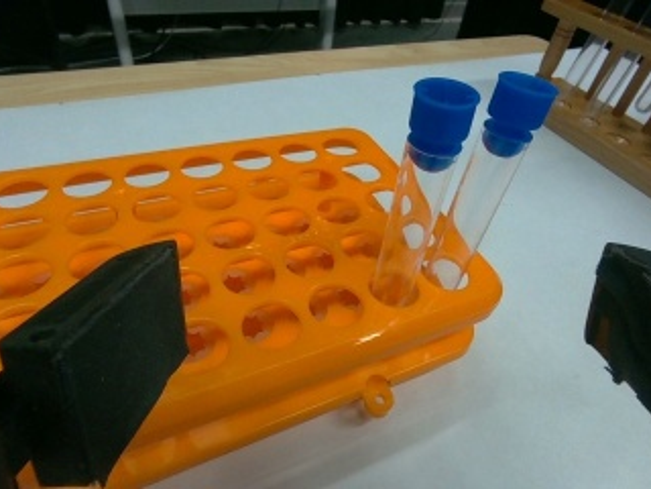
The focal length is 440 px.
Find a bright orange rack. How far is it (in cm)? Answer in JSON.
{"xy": [263, 204], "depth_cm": 17.9}
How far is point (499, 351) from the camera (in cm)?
20.1
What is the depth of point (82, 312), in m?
0.063
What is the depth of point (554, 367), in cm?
19.9
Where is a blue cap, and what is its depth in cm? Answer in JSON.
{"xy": [525, 94], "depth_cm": 11.4}
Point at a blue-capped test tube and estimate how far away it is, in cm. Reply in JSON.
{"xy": [446, 98], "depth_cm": 11.0}
